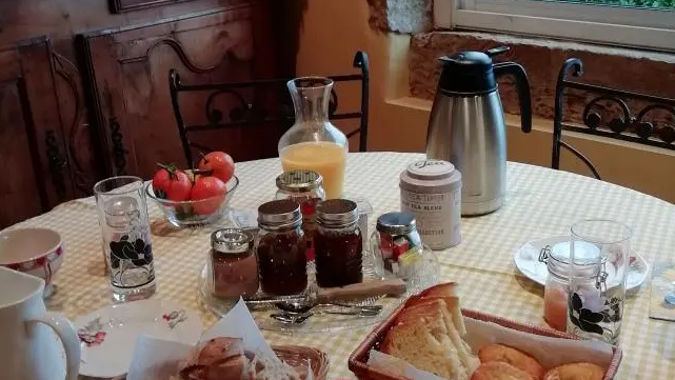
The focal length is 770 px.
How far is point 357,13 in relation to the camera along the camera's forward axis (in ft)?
7.91

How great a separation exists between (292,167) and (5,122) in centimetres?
99

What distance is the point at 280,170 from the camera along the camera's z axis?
159cm

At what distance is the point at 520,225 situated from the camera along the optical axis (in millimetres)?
1283

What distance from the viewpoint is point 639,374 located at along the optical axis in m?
0.89

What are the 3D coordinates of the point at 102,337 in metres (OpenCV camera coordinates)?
(-0.31, 0.19, 1.01)

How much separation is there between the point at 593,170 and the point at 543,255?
54cm

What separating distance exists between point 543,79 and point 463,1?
40cm

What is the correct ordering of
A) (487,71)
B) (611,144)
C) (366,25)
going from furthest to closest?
(366,25)
(611,144)
(487,71)

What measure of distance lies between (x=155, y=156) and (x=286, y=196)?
4.13 ft

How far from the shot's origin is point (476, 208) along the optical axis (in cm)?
133

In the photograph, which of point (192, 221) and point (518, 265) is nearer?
point (518, 265)

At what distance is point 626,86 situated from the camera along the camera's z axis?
6.67ft

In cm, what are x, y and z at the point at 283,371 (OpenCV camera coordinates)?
(-6, 19, 80)

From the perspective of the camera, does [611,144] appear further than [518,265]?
Yes

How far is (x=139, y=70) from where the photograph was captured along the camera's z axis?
2.25 meters

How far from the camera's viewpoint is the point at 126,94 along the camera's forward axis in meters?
2.23

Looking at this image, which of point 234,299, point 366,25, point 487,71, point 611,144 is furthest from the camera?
point 366,25

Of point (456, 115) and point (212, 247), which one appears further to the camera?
point (456, 115)

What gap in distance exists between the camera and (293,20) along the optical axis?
2.62 metres

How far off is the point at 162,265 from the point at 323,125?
1.33 feet

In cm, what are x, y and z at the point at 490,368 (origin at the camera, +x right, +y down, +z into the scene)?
(16, 19, 82)

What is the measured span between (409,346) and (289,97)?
158 cm
